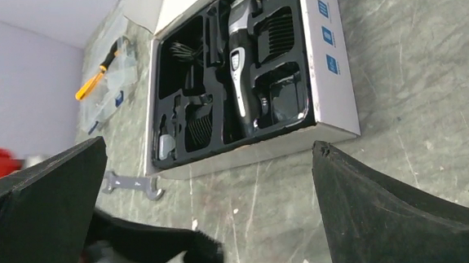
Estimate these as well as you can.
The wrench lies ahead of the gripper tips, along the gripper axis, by 16.0 cm.
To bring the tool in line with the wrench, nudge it left.
